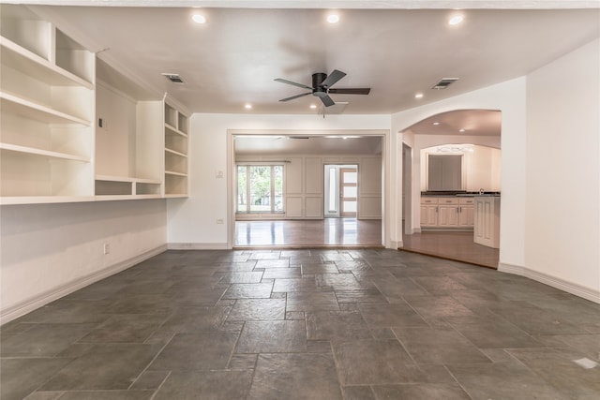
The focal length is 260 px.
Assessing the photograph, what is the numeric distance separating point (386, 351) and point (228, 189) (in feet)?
12.6

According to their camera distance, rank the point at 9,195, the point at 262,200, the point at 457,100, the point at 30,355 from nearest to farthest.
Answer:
1. the point at 30,355
2. the point at 9,195
3. the point at 457,100
4. the point at 262,200

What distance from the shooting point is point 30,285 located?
229 centimetres

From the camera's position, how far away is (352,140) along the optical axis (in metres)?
8.39

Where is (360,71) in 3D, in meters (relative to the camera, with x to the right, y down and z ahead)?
(0.71, -1.51, 3.07)

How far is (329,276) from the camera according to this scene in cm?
323

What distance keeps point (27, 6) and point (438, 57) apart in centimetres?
360

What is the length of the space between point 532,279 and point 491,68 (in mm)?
2559

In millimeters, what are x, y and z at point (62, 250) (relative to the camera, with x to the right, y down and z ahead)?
(-2400, 511, 2629)

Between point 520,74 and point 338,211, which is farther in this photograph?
point 338,211

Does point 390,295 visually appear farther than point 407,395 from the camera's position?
Yes

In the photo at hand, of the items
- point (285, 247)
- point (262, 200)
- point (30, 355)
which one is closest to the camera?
point (30, 355)

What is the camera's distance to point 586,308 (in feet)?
7.71

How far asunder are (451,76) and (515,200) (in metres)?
1.80

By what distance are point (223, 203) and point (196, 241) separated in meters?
0.85

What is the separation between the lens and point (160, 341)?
5.98 ft

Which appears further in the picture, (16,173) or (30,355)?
(16,173)

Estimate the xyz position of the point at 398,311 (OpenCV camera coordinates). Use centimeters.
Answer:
(87, 98, 228)

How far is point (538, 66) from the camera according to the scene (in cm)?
302

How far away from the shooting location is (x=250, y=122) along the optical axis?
4.84 metres

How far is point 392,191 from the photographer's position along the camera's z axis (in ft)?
16.1

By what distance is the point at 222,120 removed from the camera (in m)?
4.82

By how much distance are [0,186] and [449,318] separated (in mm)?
3794
